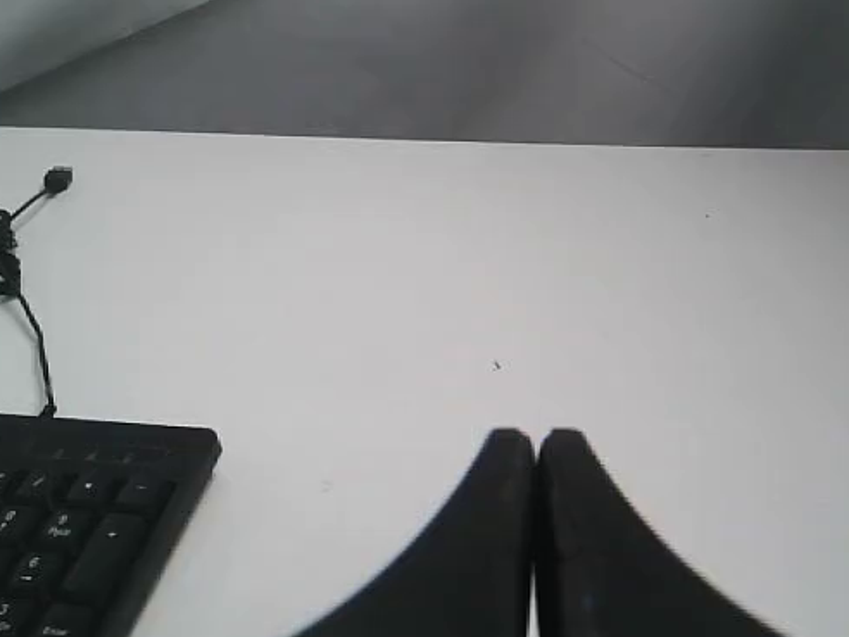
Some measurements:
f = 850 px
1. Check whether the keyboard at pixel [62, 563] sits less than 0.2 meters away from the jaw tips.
No
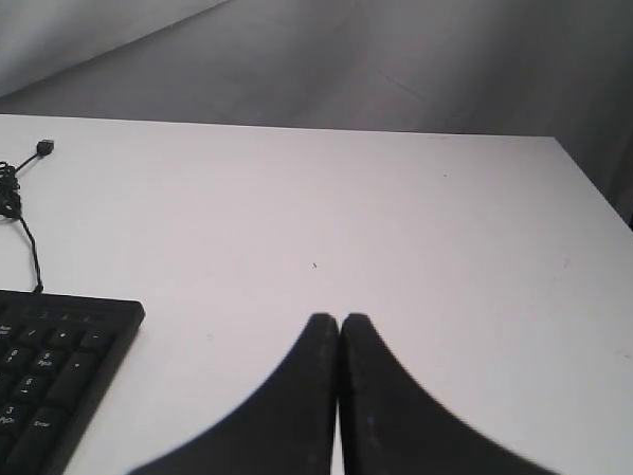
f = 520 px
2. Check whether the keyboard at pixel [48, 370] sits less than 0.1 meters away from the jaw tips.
No
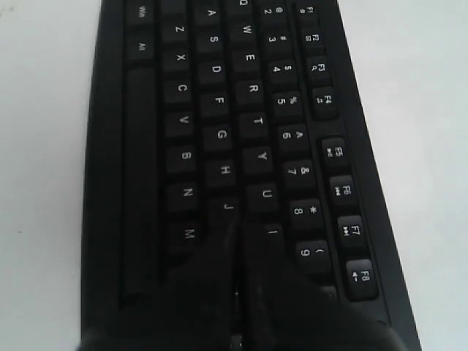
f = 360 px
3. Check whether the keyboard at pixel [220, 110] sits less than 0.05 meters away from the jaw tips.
No
